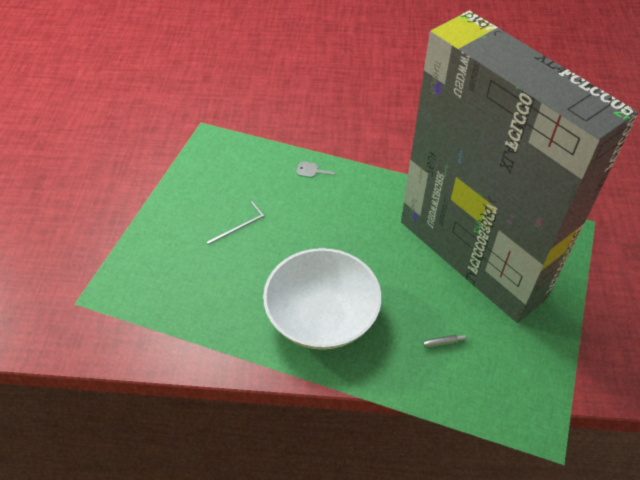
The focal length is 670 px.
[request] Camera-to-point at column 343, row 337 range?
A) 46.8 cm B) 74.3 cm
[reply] B) 74.3 cm
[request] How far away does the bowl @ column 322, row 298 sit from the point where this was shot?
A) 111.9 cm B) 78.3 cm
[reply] B) 78.3 cm
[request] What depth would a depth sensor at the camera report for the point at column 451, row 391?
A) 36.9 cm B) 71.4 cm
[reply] B) 71.4 cm
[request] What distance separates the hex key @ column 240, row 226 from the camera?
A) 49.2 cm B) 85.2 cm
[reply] B) 85.2 cm
